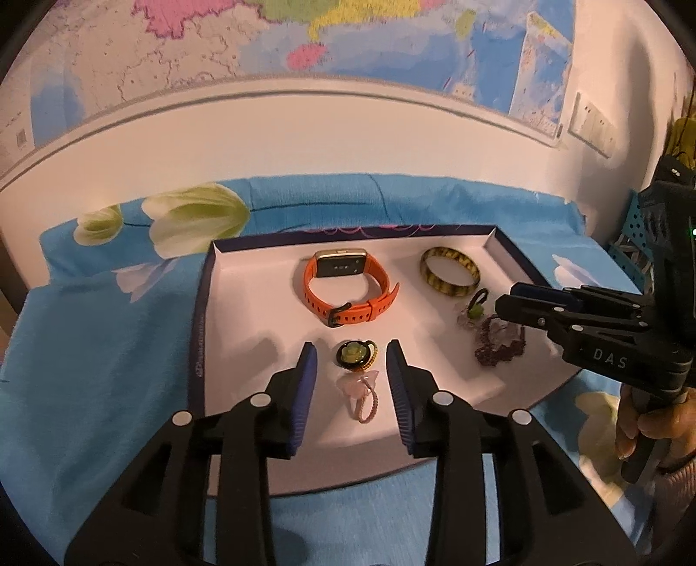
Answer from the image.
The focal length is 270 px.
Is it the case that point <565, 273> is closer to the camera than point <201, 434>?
nope
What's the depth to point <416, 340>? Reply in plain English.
The photo places point <416, 340> at a depth of 18.8 centimetres.
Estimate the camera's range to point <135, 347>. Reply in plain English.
The camera is separated from point <135, 347> by 14.7 centimetres.
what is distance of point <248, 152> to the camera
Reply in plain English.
The z-distance from the camera to point <248, 152> is 24.0 centimetres.
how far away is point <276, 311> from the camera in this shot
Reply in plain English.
Seen from the camera, point <276, 311> lies at a depth of 19.1 centimetres.
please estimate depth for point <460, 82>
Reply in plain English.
The range from the camera to point <460, 82> is 23.3 centimetres.
